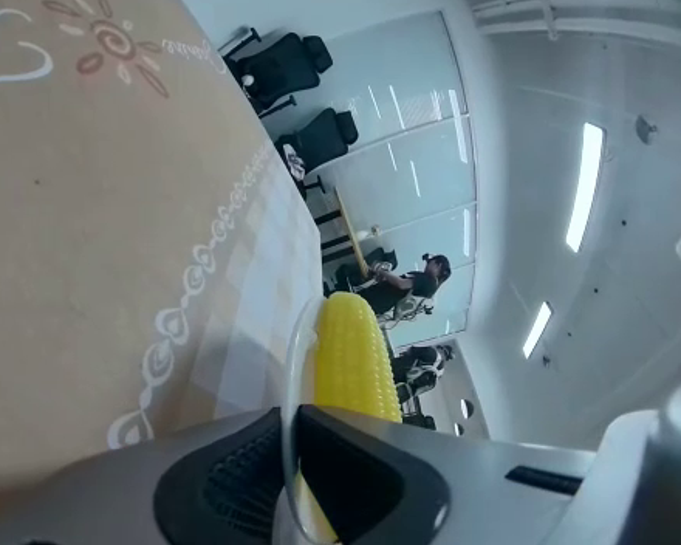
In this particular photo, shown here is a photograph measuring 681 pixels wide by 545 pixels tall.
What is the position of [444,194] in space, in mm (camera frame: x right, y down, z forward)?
(1339, -989, 2908)

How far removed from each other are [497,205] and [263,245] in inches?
147.38

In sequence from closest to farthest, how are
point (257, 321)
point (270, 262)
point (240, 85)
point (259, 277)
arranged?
point (257, 321) < point (259, 277) < point (270, 262) < point (240, 85)

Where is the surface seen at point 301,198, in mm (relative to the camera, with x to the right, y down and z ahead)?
(-72, -142, 435)

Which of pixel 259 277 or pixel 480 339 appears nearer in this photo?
pixel 259 277

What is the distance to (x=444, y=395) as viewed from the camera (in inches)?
206.17

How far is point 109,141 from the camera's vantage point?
7.4cm

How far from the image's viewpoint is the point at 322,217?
7.940ft

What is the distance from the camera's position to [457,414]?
4962 mm

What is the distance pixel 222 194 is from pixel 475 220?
12.111ft

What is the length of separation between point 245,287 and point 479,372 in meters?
5.521

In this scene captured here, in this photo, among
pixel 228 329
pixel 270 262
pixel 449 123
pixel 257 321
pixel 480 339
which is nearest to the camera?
pixel 228 329

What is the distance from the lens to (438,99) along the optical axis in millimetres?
2196

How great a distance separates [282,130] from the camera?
2.185 metres

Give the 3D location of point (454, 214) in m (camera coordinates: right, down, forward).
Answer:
(1.543, -0.784, 3.101)

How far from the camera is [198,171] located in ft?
0.481

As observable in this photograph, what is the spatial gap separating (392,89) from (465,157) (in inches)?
45.95

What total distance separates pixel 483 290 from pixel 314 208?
134.49 inches

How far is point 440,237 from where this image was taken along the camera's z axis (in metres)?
3.323

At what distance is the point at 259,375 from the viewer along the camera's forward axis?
141 mm

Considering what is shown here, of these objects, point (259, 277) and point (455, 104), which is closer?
point (259, 277)

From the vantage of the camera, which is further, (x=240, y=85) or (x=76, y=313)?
(x=240, y=85)

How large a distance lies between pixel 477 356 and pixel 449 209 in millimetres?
3303
